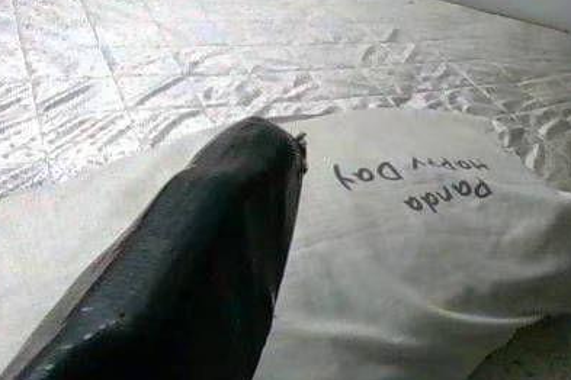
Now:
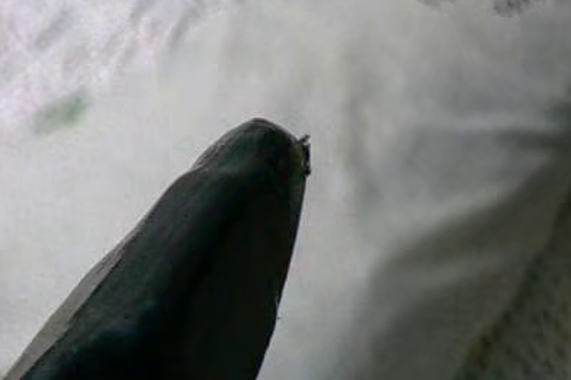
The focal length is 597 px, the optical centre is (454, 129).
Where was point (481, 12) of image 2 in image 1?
[392, 202]
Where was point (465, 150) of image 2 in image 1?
[294, 351]
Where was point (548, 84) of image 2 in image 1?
[426, 294]
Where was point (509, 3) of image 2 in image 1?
[425, 199]
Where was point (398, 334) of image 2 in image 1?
out of view
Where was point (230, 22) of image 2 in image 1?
[160, 154]
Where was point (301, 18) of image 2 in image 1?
hidden
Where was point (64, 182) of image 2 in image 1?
out of view
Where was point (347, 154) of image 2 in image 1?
hidden
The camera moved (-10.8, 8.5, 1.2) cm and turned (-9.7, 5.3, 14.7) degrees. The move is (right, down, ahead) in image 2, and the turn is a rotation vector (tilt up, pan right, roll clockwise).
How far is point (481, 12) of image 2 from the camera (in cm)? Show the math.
Same point in image 1: (392, 202)
Lens distortion: small
With the camera's turn undone = (392, 202) rotated by (9.7, -5.3, -14.7) degrees = (345, 122)
Parallax in x = 345 − 481 = -136 px
Pixels from centre = 345 − 454 = -109 px
Depth = (focal length × move right − pixels from centre × move ahead) ÷ parallax = (597 × (-10.8) − (-109) × 1.2) ÷ (-136) = (-6447.6 − (-130.8)) ÷ (-136) = -6316.8 ÷ (-136) = 46.4 cm
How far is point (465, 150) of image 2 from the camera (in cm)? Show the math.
Same point in image 1: (294, 351)
Lens distortion: small
With the camera's turn undone = (294, 351) rotated by (9.7, -5.3, -14.7) degrees = (292, 285)
Parallax in x = 292 − 465 = -173 px
Pixels from centre = 292 − 454 = -162 px
Depth = (focal length × move right − pixels from centre × move ahead) ÷ parallax = (597 × (-10.8) − (-162) × 1.2) ÷ (-173) = (-6447.6 − (-194.4)) ÷ (-173) = -6253.2 ÷ (-173) = 36.1 cm
